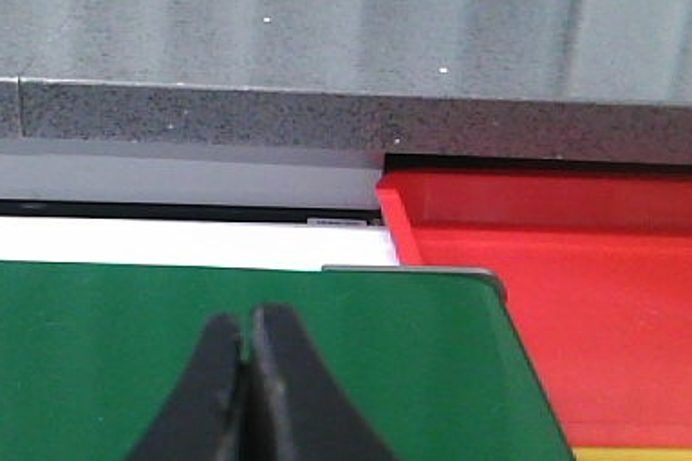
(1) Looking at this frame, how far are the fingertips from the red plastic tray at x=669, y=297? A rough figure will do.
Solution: My estimate: 447 mm.
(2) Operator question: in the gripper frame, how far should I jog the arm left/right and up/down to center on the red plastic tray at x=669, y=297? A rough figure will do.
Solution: It's 229 mm right and 185 mm down in the gripper's frame.
